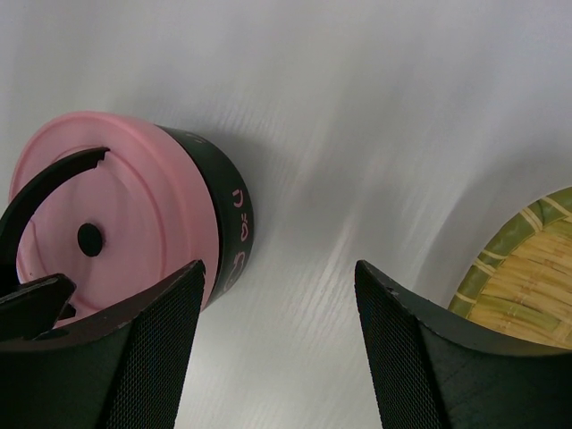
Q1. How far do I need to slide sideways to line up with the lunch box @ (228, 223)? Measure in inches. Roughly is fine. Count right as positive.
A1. -1

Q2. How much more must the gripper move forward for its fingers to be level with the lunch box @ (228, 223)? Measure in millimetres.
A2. 33

